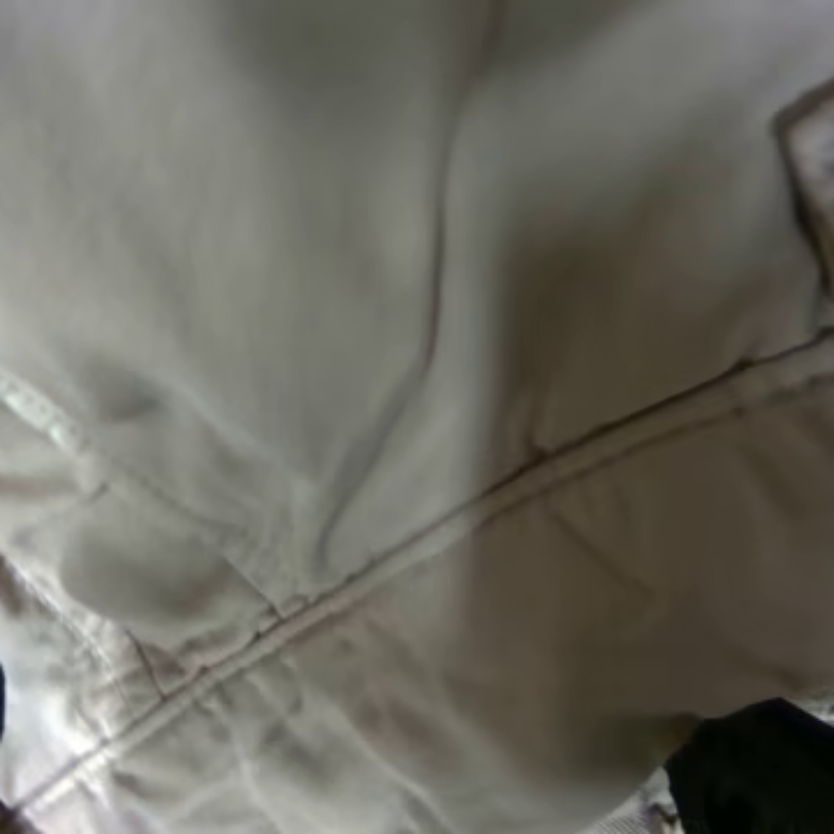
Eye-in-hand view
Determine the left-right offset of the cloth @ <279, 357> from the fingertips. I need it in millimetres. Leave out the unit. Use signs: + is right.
-6
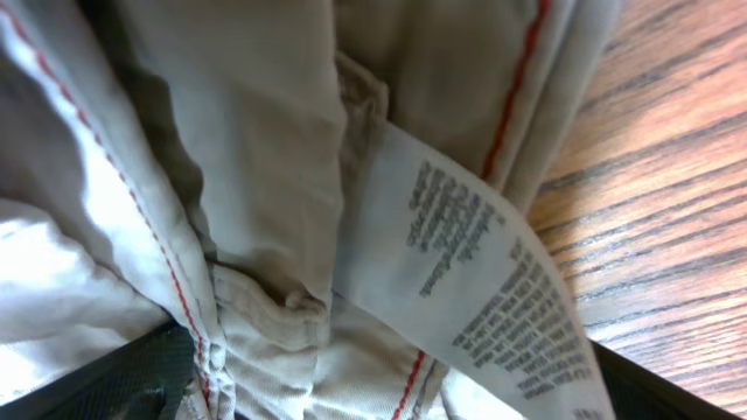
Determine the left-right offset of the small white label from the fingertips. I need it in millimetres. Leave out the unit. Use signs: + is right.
14
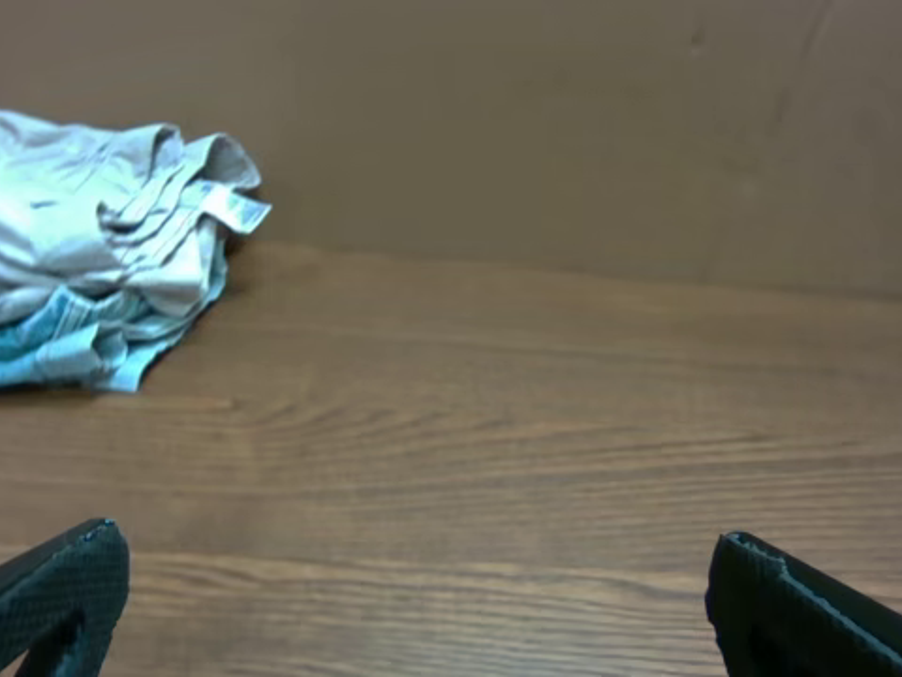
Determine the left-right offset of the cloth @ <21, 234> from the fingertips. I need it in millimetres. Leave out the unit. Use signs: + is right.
-243
